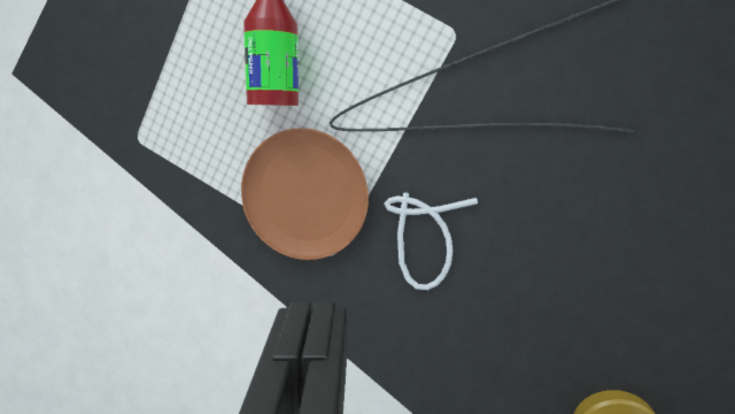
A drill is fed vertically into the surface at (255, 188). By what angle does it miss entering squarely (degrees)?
20 deg.

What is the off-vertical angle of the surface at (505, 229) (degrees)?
90 deg.

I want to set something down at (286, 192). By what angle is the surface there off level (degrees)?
0 deg.

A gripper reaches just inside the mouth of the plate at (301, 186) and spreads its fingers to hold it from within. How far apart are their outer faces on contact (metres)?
0.148 metres.

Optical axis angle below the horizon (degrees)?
74 deg.

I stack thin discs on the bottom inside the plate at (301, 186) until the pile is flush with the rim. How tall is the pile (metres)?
0.011 metres.

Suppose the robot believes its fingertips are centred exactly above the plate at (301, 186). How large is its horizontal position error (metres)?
0.119 metres.

